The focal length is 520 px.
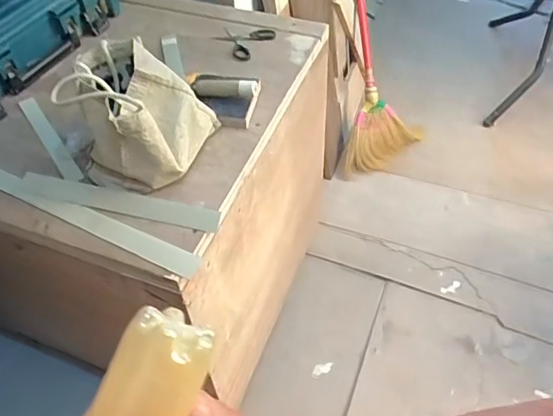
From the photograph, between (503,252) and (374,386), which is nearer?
(374,386)

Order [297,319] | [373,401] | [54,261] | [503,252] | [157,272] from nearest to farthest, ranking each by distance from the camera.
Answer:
[157,272]
[54,261]
[373,401]
[297,319]
[503,252]

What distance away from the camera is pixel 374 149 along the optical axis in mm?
1917

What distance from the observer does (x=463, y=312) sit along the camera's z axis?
1.577 m

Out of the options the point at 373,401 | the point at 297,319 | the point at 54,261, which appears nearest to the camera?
the point at 54,261

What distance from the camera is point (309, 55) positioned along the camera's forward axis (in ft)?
3.439

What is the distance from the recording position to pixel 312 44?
1.058 m

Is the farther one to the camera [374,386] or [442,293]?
[442,293]

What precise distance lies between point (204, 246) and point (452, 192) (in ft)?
4.214

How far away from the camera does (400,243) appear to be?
1.724m

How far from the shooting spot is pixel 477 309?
1583 millimetres

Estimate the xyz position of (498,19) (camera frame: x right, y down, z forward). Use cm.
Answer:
(101.3, -86.0, 237.0)

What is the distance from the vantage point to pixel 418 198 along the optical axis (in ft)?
6.015

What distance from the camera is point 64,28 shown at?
1.006 meters

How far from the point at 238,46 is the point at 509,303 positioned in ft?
3.791

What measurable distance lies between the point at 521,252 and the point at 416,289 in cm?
40.0

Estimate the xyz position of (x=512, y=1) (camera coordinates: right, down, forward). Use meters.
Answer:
(1.132, -0.992, 2.488)

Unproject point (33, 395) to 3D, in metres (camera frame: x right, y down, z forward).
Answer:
(-0.748, 0.577, 1.598)

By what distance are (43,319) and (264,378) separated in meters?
0.590

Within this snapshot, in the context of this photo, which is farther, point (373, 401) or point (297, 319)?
point (297, 319)

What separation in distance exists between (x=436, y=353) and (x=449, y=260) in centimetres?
33.8

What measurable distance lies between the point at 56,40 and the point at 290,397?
104.6 cm

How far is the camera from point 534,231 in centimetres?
175.4
